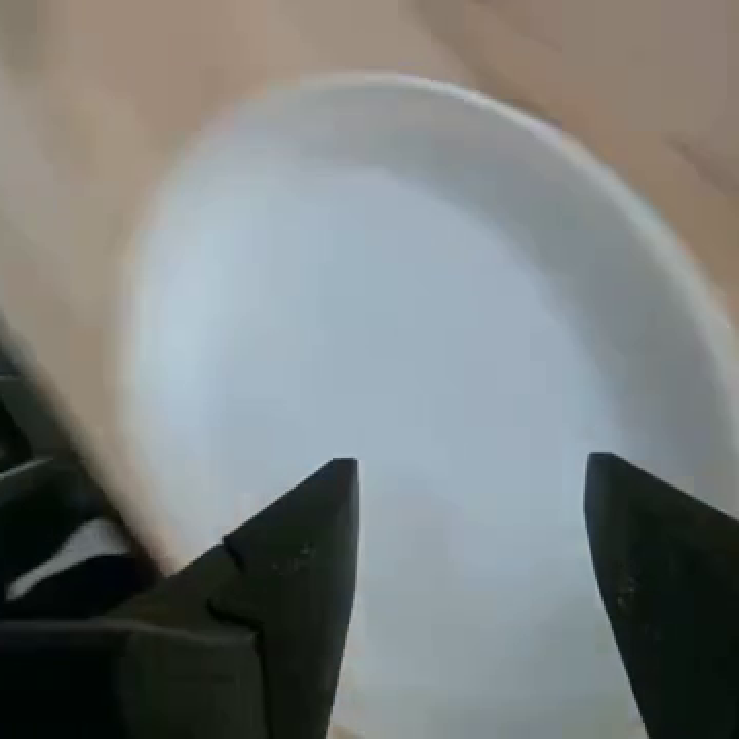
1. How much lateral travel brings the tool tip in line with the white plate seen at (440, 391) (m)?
0.003 m to the left.
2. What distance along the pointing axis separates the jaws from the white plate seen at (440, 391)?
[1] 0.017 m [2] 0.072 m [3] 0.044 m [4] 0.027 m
[2] 0.072 m
